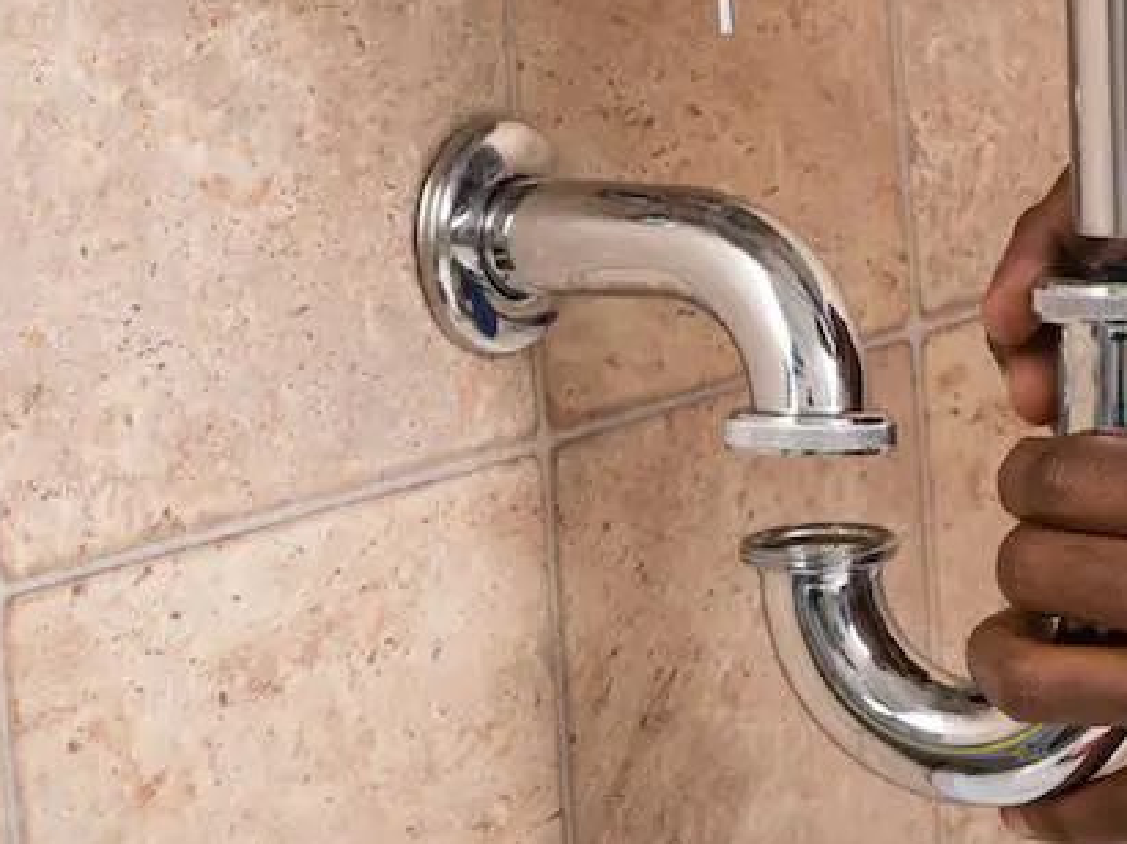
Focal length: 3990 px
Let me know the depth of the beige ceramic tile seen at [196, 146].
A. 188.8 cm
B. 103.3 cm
B.
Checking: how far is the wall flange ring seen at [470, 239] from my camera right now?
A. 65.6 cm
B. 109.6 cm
B.
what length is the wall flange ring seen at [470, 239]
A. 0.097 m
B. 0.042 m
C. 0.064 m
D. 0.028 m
C.
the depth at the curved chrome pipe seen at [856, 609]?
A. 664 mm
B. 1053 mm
B.
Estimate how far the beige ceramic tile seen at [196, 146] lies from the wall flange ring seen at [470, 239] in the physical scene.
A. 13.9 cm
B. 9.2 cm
B.
